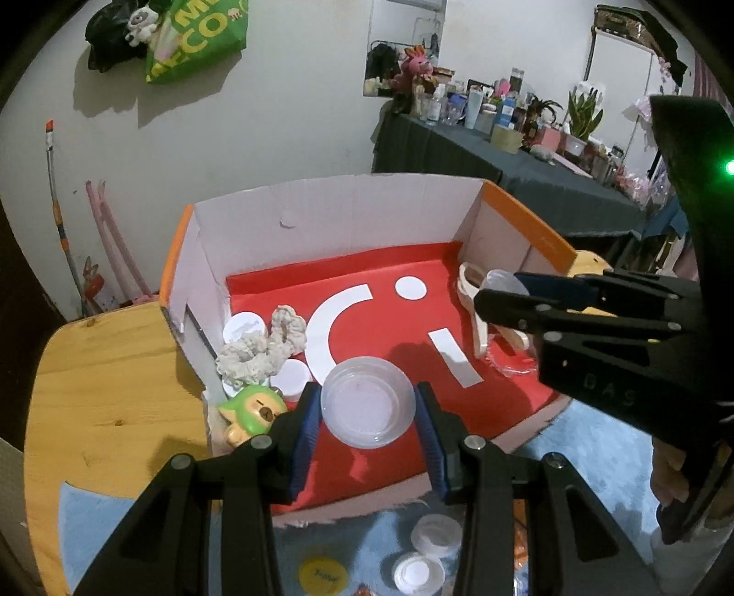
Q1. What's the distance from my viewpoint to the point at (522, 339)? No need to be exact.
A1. Somewhere near 22 centimetres.

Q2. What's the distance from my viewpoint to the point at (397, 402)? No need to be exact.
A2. Somewhere near 12 centimetres.

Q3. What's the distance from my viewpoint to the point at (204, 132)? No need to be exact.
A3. Somewhere near 67 centimetres.

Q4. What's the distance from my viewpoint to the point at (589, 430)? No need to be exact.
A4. Somewhere near 18 centimetres.

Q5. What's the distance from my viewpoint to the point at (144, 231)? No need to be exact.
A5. Somewhere near 81 centimetres.

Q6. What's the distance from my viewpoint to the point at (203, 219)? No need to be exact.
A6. Somewhere near 18 centimetres.

